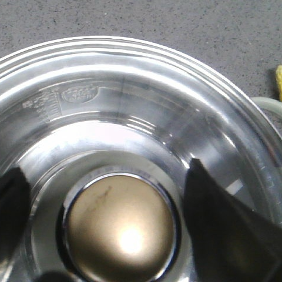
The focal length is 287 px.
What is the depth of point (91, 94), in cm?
21.1
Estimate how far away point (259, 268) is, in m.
0.070
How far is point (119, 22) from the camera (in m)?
0.387
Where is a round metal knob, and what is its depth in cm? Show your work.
Pixel: (120, 225)
Edge pixels: (65, 228), (172, 228)
Span in pixels = 172 - 65 = 107 px
Actual span ~ 3.8 cm
Depth = focal length * actual span / span in pixels = 287 * 3.8 / 107 = 10.2 cm
